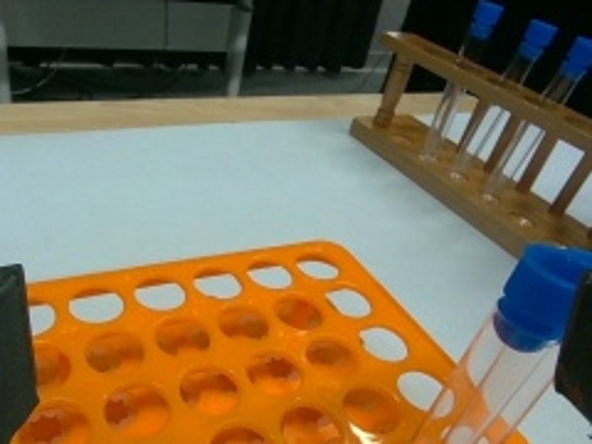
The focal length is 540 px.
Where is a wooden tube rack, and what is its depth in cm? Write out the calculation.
Pixel: (521, 220)
Opposite edges: (493, 238), (557, 105)
Apparent size = √((557 − 493)² + (238 − 105)²) = 148 px
Real size ≈ 9.0 cm
Depth = focal length × real size ÷ apparent size = 540 × 9.0 ÷ 148 = 32.8 cm
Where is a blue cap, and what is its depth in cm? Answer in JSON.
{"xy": [538, 289], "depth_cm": 10.6}
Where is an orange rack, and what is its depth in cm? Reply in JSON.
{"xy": [213, 432], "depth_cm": 14.9}
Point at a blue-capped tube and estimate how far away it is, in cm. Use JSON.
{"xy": [489, 11], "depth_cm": 35.1}
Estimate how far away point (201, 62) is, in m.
2.29
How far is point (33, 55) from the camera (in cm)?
198.8
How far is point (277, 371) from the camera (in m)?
0.18
